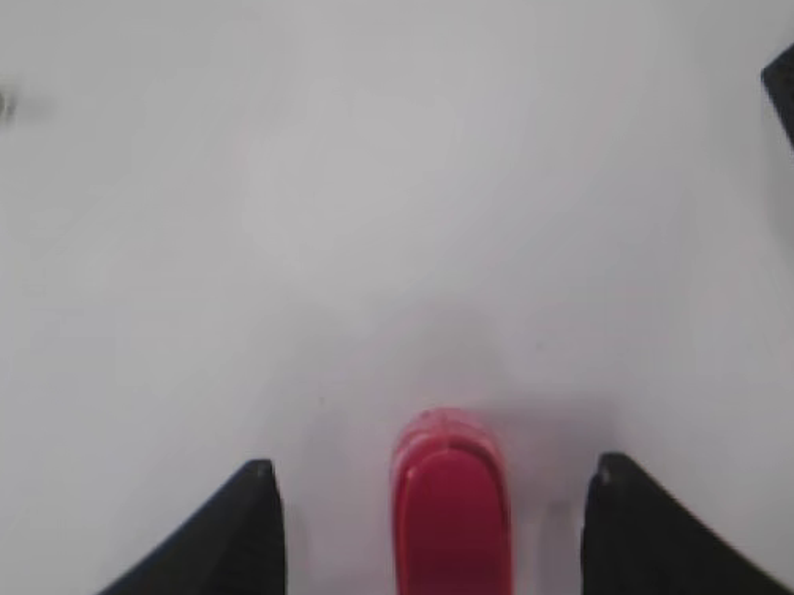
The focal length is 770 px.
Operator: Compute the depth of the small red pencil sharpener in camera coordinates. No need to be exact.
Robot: Approximately 12 centimetres.
